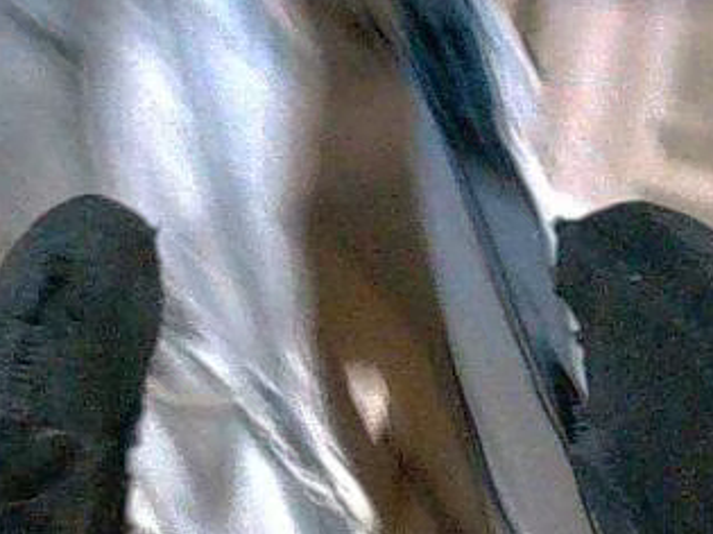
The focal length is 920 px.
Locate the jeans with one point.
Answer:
(236, 315)

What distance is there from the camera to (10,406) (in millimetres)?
66

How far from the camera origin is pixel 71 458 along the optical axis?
0.070 metres

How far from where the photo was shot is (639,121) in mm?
1016

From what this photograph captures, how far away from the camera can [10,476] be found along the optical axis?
0.065 meters

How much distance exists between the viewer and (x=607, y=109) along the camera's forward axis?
40.83 inches

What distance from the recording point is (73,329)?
7.5 centimetres
